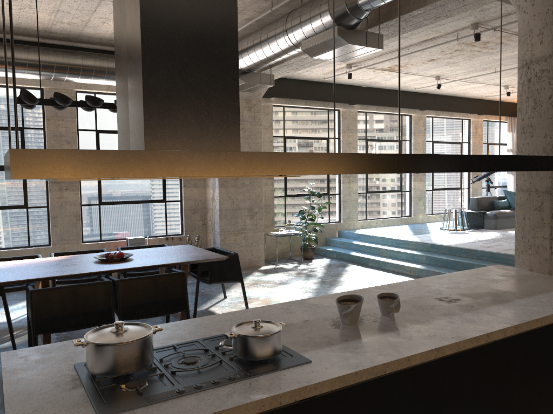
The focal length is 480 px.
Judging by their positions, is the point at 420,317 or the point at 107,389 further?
the point at 420,317

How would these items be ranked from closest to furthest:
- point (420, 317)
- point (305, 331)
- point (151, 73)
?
1. point (151, 73)
2. point (305, 331)
3. point (420, 317)

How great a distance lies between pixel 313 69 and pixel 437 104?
14.8ft

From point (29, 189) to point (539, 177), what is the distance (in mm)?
7116

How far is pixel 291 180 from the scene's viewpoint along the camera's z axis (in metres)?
10.1

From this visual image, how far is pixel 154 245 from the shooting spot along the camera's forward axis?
6.90 metres

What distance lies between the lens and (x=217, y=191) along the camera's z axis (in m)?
8.61

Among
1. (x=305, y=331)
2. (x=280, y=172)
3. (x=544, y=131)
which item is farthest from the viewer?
(x=544, y=131)

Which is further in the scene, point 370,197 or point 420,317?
point 370,197

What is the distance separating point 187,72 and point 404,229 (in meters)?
9.60

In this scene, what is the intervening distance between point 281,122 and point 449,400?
8.27 metres

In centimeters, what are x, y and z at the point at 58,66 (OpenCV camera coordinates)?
(-318, -206, 698)

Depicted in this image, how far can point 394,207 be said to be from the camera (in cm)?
1170

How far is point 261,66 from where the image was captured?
6.48 metres

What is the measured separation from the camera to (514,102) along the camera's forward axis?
13550mm

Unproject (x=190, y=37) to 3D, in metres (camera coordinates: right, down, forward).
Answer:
(-0.31, -0.62, 1.75)

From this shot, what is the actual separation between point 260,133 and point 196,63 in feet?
23.7

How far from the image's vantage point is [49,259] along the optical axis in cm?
569

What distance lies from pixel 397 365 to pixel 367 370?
159mm

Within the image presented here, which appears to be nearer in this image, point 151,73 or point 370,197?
point 151,73

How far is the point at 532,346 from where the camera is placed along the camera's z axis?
242 centimetres

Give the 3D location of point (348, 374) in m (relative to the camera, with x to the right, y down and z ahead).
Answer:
(0.27, 0.63, 1.80)

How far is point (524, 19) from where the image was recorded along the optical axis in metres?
3.61
